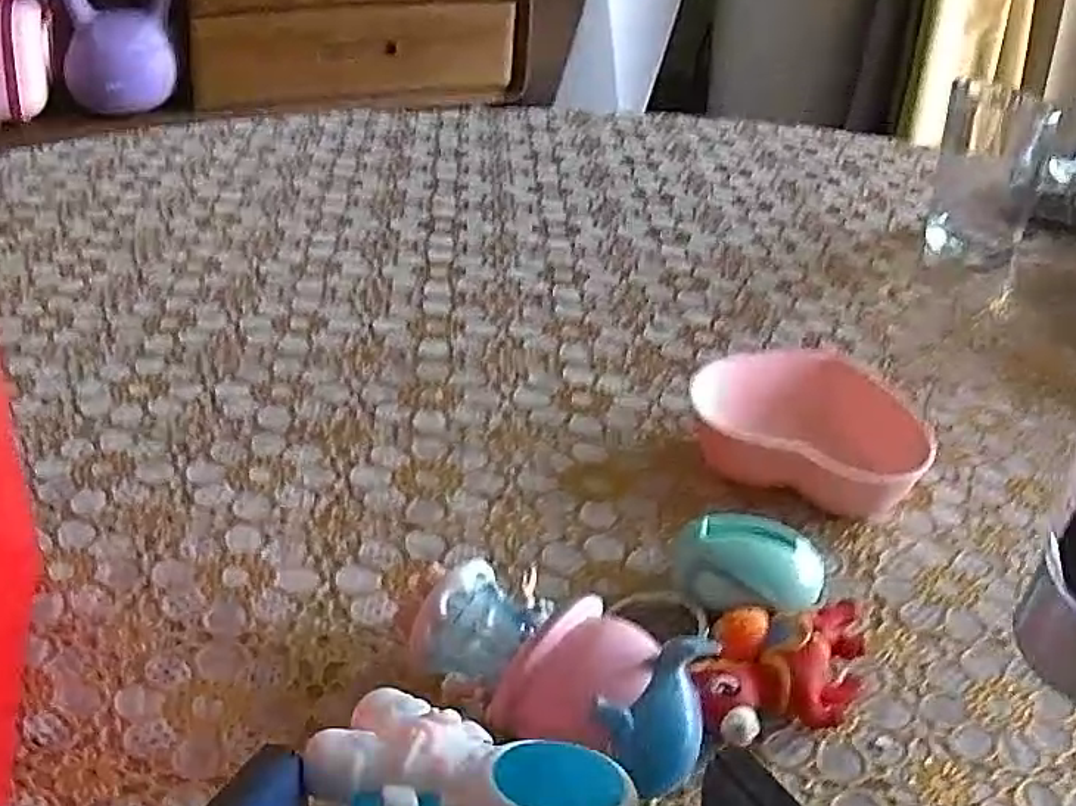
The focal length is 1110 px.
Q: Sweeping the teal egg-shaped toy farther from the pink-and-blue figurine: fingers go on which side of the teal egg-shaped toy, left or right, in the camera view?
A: left
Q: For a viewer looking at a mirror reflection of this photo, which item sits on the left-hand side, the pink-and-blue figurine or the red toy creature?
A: the red toy creature
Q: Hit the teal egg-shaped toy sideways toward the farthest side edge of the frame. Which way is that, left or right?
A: left
